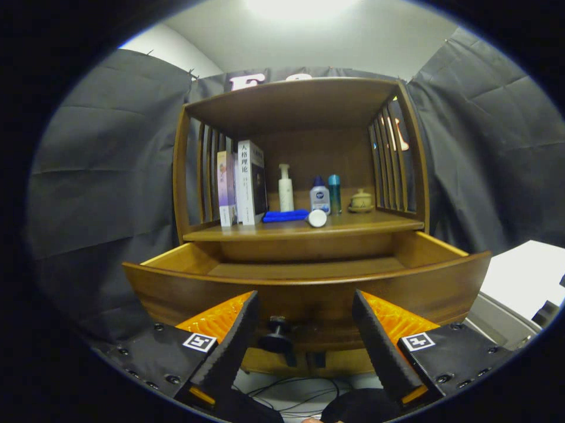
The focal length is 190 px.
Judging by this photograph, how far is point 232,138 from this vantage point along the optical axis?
27.37 inches

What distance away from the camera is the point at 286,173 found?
0.61 metres

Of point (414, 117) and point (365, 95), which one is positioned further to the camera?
point (365, 95)

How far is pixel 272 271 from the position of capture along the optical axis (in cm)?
42.6

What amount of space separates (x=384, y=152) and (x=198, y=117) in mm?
573

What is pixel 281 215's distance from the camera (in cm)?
54.8

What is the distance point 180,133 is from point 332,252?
0.52 m

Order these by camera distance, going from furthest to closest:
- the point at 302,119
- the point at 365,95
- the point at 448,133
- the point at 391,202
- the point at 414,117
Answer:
the point at 448,133
the point at 302,119
the point at 391,202
the point at 365,95
the point at 414,117

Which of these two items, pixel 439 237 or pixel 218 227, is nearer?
pixel 218 227

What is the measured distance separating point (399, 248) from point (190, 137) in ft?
3.88

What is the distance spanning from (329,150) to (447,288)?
648 millimetres

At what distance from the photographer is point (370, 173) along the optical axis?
2.118ft

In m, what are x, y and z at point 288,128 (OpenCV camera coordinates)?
(0.011, -0.351, 0.650)

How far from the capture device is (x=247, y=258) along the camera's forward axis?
0.50 m

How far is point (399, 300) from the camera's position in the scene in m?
0.14

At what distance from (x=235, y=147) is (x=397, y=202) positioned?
621mm

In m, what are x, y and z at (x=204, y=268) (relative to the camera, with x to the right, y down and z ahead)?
(-0.196, 0.157, 0.428)

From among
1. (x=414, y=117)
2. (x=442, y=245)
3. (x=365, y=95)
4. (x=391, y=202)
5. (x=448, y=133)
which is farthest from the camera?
(x=448, y=133)

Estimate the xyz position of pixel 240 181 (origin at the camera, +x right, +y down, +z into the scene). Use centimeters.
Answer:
(-11.7, -9.5, 51.7)

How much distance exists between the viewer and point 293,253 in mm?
474

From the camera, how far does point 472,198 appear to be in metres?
0.64

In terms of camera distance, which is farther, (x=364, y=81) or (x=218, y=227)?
(x=218, y=227)

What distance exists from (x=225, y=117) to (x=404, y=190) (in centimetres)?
55.5
